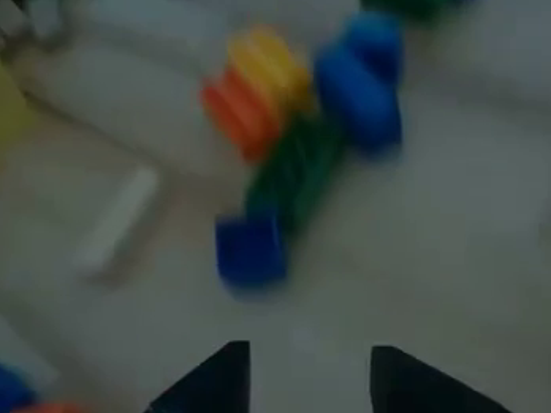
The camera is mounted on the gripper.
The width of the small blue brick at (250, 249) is 3.4 cm.
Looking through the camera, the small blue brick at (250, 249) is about 25.3 cm away.
